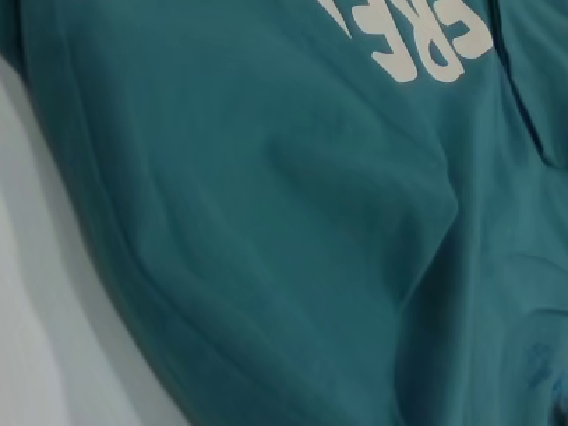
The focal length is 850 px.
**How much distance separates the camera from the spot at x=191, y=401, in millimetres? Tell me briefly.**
It's roughly 198 millimetres from the lens.

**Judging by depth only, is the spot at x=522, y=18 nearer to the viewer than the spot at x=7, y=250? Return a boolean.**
false

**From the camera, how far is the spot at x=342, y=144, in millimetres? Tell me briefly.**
The spot at x=342, y=144 sits about 280 millimetres away.

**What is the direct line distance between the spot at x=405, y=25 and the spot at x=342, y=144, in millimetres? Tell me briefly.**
~110 millimetres

